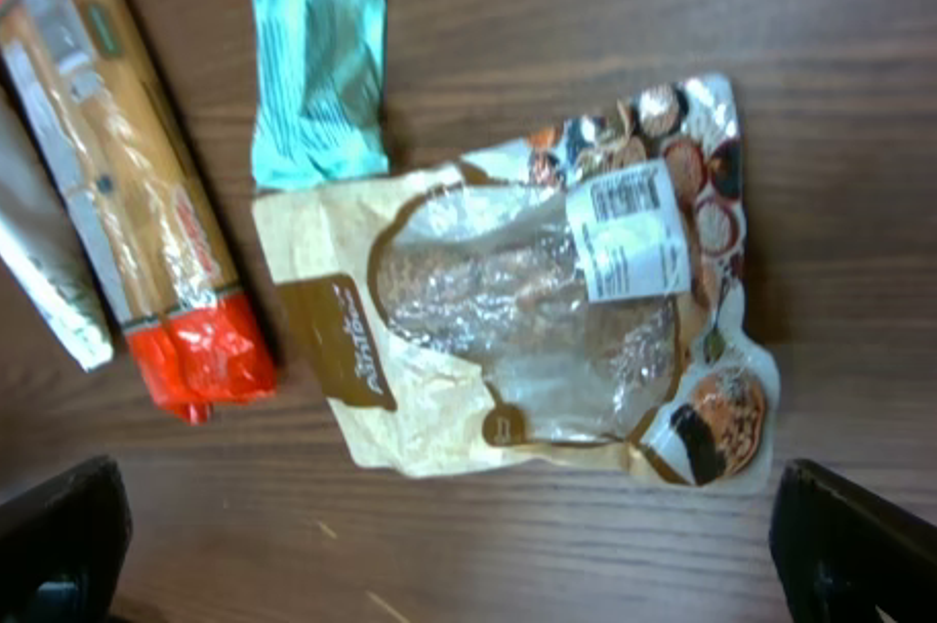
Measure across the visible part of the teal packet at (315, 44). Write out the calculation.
Real size ≈ 5.4 cm
Opposite edges: (257, 44), (382, 44)
Size in the image = 382 - 257 = 125 px
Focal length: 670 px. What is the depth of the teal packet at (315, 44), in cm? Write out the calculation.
Distance from the camera = focal length × real size / size in the image = 670 × 5.4 / 125 = 28.9 cm
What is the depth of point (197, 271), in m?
0.345
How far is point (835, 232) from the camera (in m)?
0.246
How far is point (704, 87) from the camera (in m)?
0.234
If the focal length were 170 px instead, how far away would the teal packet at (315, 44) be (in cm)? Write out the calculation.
Distance from the camera = focal length × real size / size in the image = 170 × 5.4 / 125 = 7.3 cm
